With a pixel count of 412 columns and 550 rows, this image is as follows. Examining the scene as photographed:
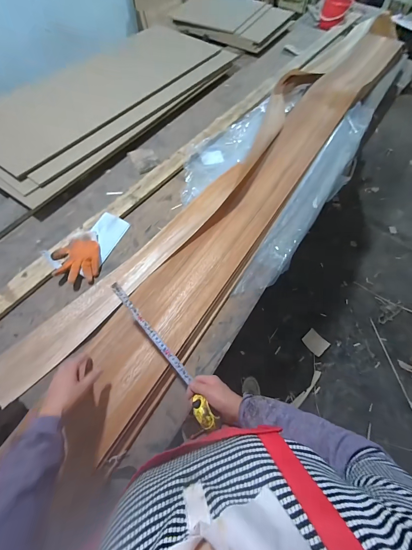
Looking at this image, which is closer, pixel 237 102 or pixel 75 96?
pixel 237 102

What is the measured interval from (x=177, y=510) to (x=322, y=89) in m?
1.600

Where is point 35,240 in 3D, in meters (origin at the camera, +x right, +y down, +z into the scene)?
(-0.582, -0.119, 0.843)

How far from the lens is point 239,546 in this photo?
0.183 metres

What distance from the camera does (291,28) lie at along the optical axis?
175.8 cm

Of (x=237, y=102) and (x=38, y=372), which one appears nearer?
(x=38, y=372)

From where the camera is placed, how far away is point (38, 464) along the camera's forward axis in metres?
0.389

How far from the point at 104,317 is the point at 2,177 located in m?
0.661

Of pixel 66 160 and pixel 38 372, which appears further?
pixel 66 160

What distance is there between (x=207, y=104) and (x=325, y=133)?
22.60 inches

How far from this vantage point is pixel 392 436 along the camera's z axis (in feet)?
4.504

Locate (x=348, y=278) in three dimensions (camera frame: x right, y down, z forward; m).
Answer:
(1.039, 0.027, 1.803)

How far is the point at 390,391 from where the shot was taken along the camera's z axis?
57.97 inches

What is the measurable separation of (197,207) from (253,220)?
20.0cm

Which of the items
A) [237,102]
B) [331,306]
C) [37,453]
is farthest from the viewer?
[331,306]

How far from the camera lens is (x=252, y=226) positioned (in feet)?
2.707

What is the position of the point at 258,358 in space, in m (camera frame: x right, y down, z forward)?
(0.324, 0.516, 1.521)

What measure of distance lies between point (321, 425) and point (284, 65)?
1.837 metres

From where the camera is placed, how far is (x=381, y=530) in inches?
7.84

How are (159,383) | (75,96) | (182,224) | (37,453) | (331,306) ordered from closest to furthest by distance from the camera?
1. (37,453)
2. (159,383)
3. (182,224)
4. (75,96)
5. (331,306)

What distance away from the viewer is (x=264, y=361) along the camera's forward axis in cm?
151.9

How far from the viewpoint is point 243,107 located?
1.206 metres

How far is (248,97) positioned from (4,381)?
153.4 centimetres
